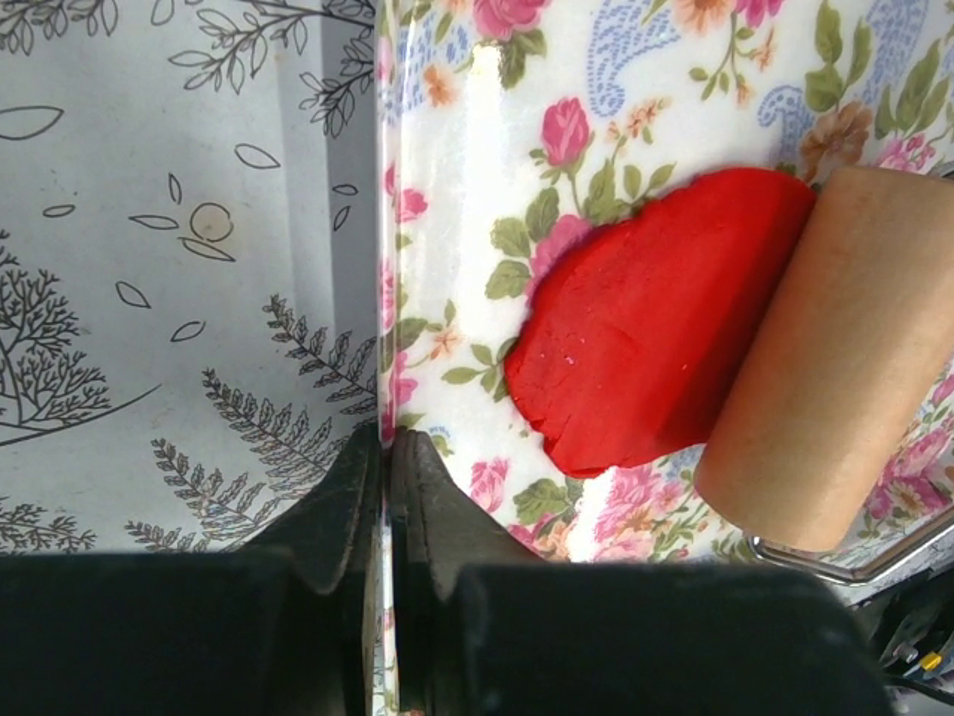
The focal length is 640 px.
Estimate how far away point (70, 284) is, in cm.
11.0
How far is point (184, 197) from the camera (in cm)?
11.2
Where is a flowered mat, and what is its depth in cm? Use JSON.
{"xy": [485, 90], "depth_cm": 12.2}
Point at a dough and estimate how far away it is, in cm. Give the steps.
Pixel: (634, 343)
Endpoints: (569, 476), (709, 173)
Apparent size = sqrt((709 - 569)^2 + (476 - 173)^2) = 334 px
Physical size: about 8.7 cm
Depth = focal length * physical size / apparent size = 640 * 8.7 / 334 = 16.7 cm
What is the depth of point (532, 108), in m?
0.13
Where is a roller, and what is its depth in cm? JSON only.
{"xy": [857, 343], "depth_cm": 15.5}
